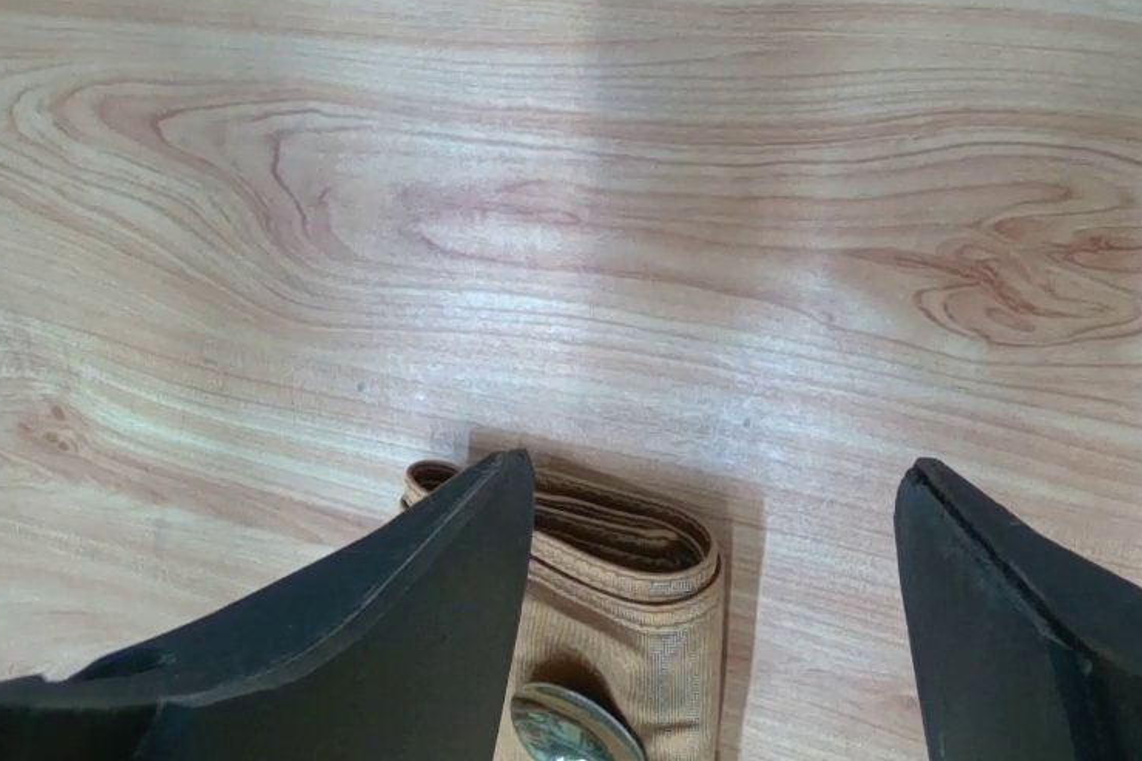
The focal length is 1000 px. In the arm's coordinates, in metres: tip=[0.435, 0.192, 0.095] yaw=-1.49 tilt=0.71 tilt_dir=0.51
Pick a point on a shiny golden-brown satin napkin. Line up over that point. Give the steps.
Shiny golden-brown satin napkin: at (624, 591)
Where the gripper would land: (828, 359)
Offset right in the image ≈ -0.041 m
Offset up in the image ≈ -0.052 m
Image right, in the arm's axes = (cos(yaw), sin(yaw)) = (cos(-1.49), sin(-1.49)) = (0.081, -0.997)
Image up, in the arm's axes = (-sin(yaw), cos(yaw)) = (0.997, 0.081)
Move = offset right * image right + offset up * image up = -0.041 * (0.081, -0.997) + (-0.052) * (0.997, 0.081) = (-0.055, 0.037) m
Goal = tip + move = (0.435, 0.192) + (-0.055, 0.037) = (0.380, 0.229) m
Length of the move = sqrt((-0.055)^2 + 0.037^2) = 0.066 m
Already lined up (within 0.02 m)? 0.066 >= 0.02, so no
